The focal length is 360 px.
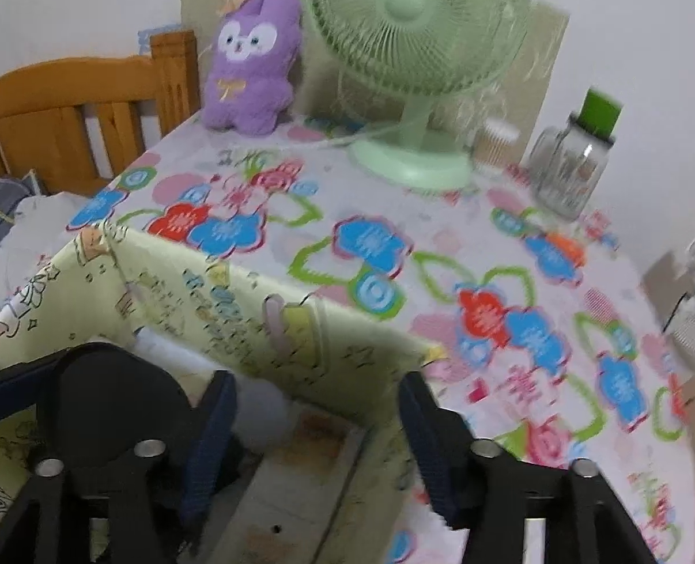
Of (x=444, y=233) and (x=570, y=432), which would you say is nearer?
(x=570, y=432)

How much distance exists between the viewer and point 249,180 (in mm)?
378

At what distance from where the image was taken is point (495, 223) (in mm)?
389

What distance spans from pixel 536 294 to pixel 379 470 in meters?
0.27

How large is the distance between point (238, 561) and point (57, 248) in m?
0.33

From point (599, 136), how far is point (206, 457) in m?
0.50

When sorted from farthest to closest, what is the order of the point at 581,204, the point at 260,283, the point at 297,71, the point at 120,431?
the point at 297,71 → the point at 581,204 → the point at 260,283 → the point at 120,431

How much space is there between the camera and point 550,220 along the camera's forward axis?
1.385 feet

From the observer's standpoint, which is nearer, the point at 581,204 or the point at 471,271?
the point at 471,271

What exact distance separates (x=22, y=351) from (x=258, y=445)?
0.14 meters

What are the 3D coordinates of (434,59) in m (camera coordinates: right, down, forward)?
(0.084, -0.203, 0.273)

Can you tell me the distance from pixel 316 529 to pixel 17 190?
951 mm

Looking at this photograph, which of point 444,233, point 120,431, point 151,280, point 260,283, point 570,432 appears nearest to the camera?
point 120,431

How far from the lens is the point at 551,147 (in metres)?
0.41

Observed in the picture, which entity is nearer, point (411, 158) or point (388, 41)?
point (388, 41)

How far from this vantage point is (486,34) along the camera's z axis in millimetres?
241

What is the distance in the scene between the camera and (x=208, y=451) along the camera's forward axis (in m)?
0.08

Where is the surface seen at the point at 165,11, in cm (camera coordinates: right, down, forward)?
(-28.8, -45.7, 40.4)

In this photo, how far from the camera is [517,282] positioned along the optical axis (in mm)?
323

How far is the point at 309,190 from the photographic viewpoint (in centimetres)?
37.5

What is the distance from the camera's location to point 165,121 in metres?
0.51

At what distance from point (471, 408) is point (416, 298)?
4.00 inches

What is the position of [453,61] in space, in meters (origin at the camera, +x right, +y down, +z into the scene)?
(0.101, -0.201, 0.271)
